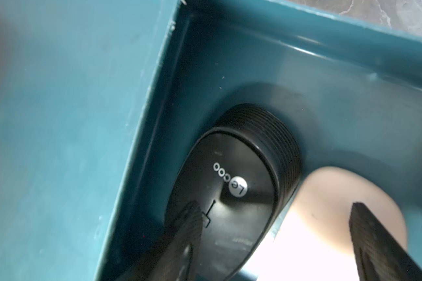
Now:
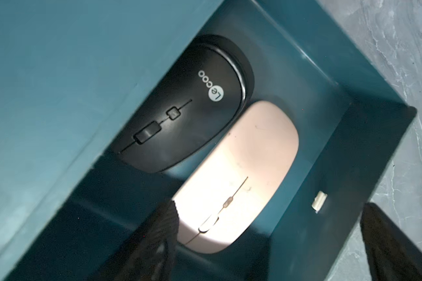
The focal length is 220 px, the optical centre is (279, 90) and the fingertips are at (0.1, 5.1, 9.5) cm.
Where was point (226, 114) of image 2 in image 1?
[261, 209]
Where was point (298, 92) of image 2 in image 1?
[380, 135]
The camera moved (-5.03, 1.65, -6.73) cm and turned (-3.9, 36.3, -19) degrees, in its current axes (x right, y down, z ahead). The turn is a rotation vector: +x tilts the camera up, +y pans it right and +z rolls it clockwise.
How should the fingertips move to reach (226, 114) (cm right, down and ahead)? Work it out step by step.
In image 1: (261, 209)
Lens distortion: small
Without the rotation = (261, 209) rotated by (3.9, -36.3, 19) degrees = (38, 187)
Parallax in x = 38 - 226 = -188 px
Pixels from centre = 38 - 279 = -241 px
Depth = (focal length * move right - pixels from centre * move ahead) / parallax = (220 * (-5.03) - (-241) * (-6.73)) / (-188) = (-1106.6 - 1621.93) / (-188) = -2728.53 / (-188) = 14.5 cm
Right of the camera = (x - centre x) * depth / focal length = (226 - 279) * 14.5 / 220 = -3.5 cm
Down from the camera = (y - centre y) * depth / focal length = (114 - 90) * 14.5 / 220 = 1.6 cm
Offset = (right, down, depth) - fingertips = (-3.5, 1.6, 14.5) - (0.1, 5.1, 9.5) = (-3.6, -3.5, 5.0) cm
Between the fingers? no
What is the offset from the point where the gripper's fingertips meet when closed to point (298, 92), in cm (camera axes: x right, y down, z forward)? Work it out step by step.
In image 1: (380, 135)
Lens distortion: small
Without the rotation = (380, 135) rotated by (3.9, -36.3, 19) degrees = (219, 123)
Parallax in x = 219 - 298 = -79 px
Pixels from centre = 219 - 279 = -60 px
Depth = (focal length * move right - pixels from centre * move ahead) / parallax = (220 * (-5.03) - (-60) * (-6.73)) / (-79) = (-1106.6 - 403.8) / (-79) = -1510.4 / (-79) = 19.1 cm
Right of the camera = (x - centre x) * depth / focal length = (298 - 279) * 19.1 / 220 = 1.6 cm
Down from the camera = (y - centre y) * depth / focal length = (92 - 90) * 19.1 / 220 = 0.2 cm
Offset = (right, down, depth) - fingertips = (1.6, 0.2, 19.1) - (0.1, 5.1, 9.5) = (1.5, -4.9, 9.6) cm
Between the fingers? no
